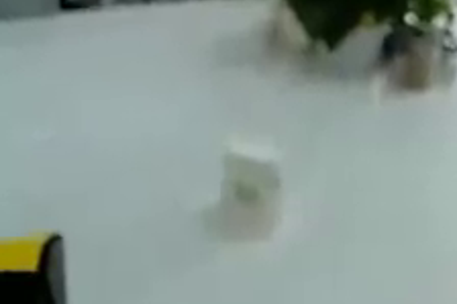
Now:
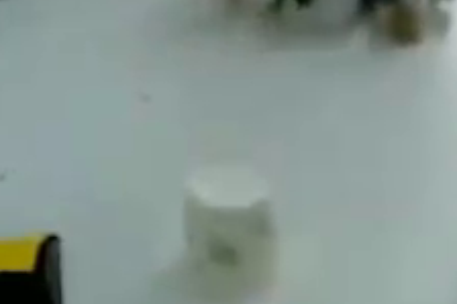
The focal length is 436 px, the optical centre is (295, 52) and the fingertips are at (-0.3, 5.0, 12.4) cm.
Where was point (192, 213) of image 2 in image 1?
[230, 166]
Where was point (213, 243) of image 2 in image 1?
[240, 188]
